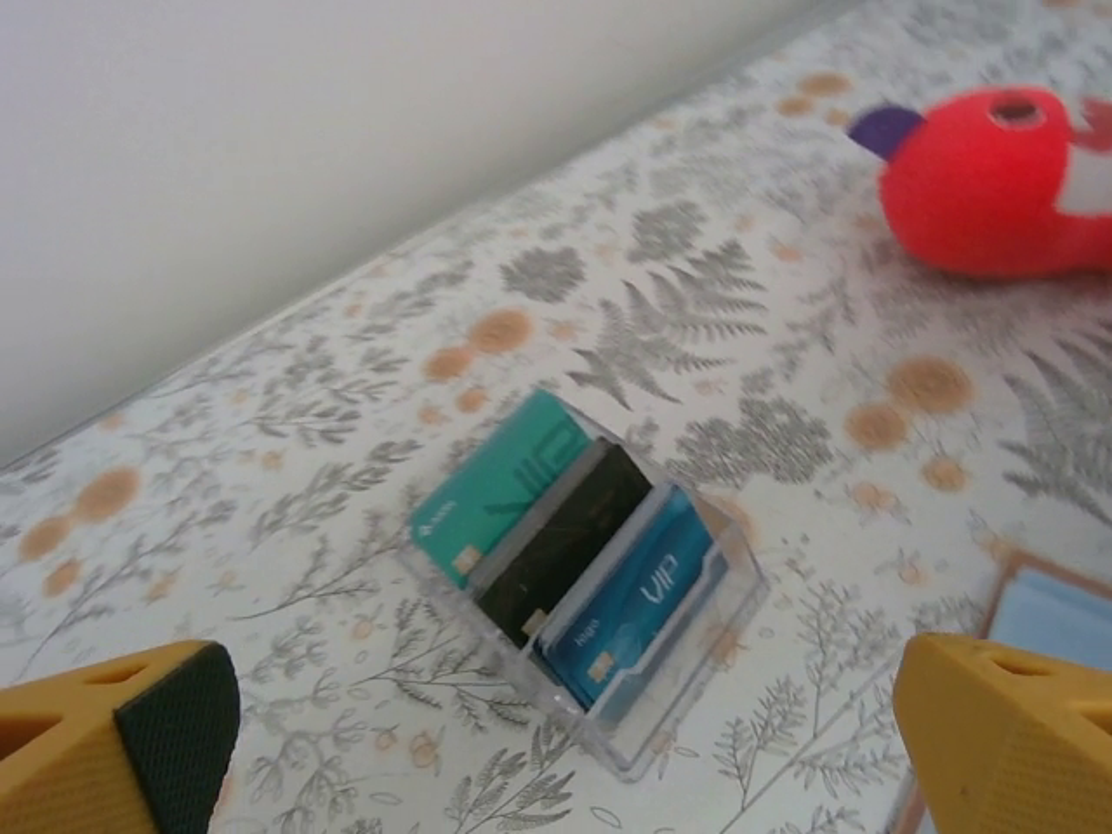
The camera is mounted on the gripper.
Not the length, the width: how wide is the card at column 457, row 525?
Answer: 0.033 m
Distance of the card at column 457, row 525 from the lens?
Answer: 0.283 m
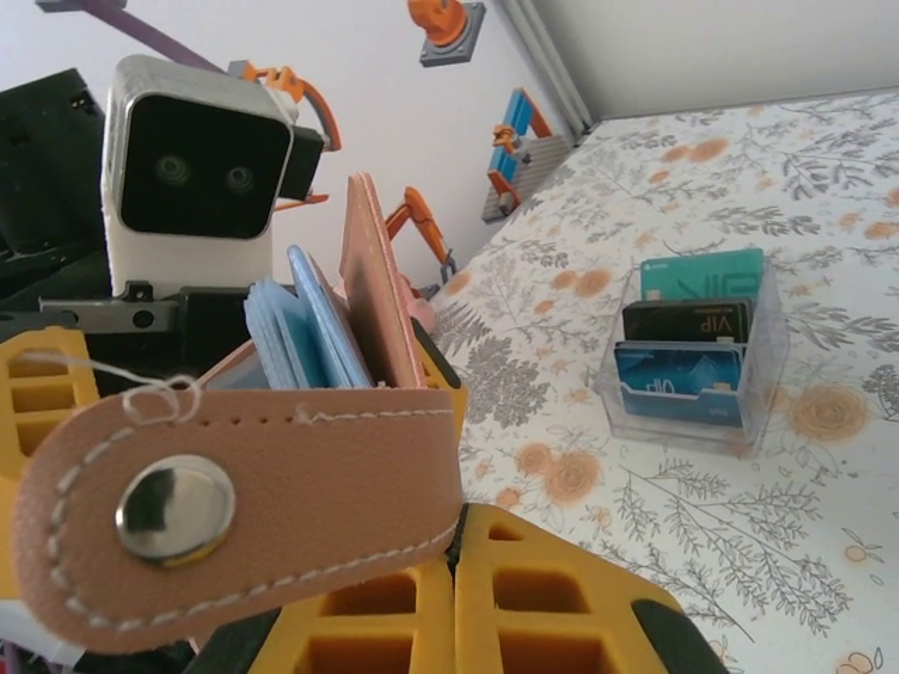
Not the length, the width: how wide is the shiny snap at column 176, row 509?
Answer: 0.010 m
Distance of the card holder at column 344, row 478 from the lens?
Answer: 0.064 m
